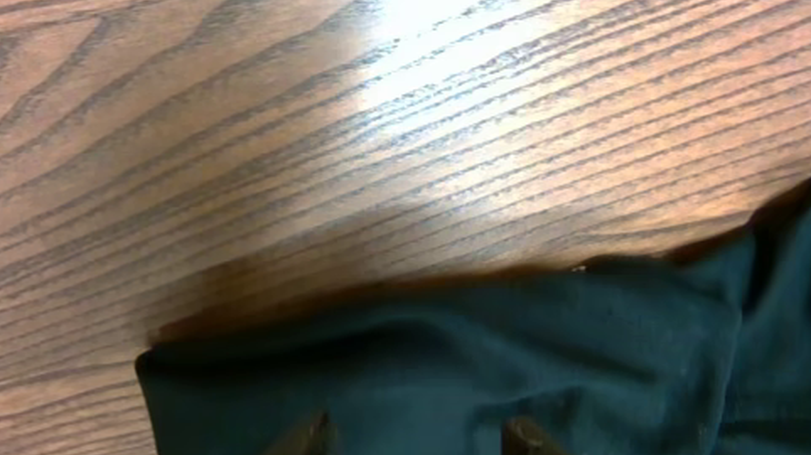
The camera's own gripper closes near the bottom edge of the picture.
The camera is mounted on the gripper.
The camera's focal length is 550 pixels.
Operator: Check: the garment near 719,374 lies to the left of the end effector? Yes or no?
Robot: No
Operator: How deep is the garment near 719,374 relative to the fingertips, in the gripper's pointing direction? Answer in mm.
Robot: 117
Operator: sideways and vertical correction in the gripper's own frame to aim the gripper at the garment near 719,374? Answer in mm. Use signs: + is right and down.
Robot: 131, 84
